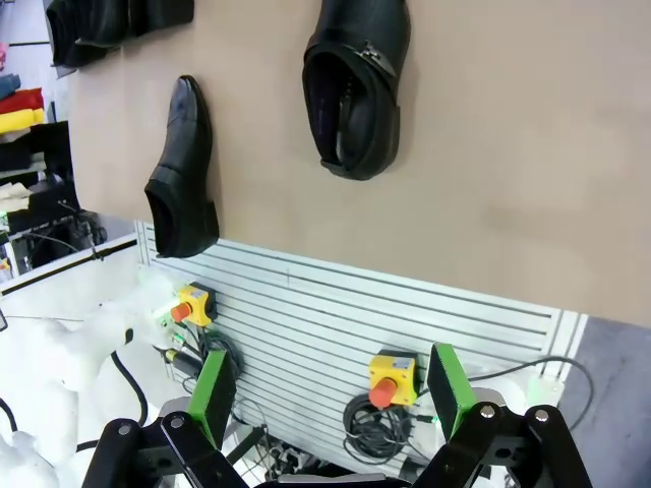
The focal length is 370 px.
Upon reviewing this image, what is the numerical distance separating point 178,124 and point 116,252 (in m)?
0.822

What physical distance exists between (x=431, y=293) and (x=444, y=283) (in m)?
0.164

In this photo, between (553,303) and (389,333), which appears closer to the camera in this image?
(553,303)

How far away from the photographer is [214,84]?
48.5 cm

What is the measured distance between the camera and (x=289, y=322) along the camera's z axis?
0.753 meters

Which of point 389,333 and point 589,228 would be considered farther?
point 389,333

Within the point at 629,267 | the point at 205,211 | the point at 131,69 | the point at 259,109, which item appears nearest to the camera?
the point at 629,267

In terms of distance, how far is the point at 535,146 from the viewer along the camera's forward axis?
1.038 feet

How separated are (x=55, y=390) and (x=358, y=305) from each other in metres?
0.683

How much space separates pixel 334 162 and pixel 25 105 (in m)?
1.831

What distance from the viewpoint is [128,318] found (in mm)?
793

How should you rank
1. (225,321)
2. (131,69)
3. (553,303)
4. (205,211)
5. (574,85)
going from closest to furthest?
(574,85), (553,303), (205,211), (131,69), (225,321)

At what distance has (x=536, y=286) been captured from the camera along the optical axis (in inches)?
14.18

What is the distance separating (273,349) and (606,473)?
5.594 feet

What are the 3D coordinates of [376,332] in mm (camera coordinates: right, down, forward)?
(92, 146, 650)

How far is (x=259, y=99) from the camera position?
17.96 inches

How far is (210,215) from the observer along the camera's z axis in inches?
21.25

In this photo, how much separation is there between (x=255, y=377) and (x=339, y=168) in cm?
69.6

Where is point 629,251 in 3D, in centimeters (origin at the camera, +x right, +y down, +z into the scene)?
(31.6, 0.0, 29.2)

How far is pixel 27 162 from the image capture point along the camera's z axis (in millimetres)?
1355

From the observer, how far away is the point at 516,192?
341 millimetres

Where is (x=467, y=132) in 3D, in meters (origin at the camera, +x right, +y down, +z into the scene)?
(0.145, -0.122, 0.347)

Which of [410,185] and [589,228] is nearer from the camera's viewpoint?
[589,228]
